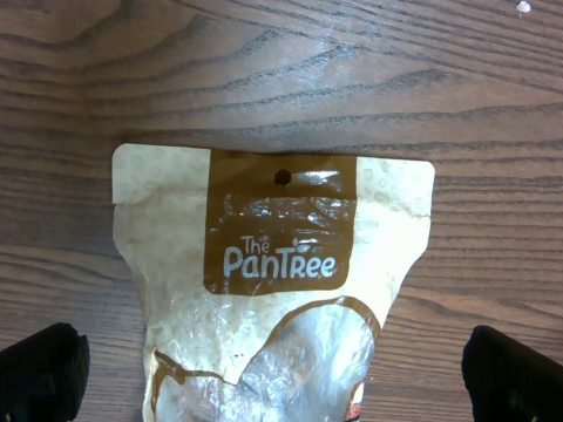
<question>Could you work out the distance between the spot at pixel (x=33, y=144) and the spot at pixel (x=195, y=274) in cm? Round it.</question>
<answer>10 cm</answer>
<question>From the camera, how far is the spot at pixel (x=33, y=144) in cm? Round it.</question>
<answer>17 cm</answer>
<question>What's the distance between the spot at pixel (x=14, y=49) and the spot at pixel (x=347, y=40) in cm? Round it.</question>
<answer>15 cm</answer>
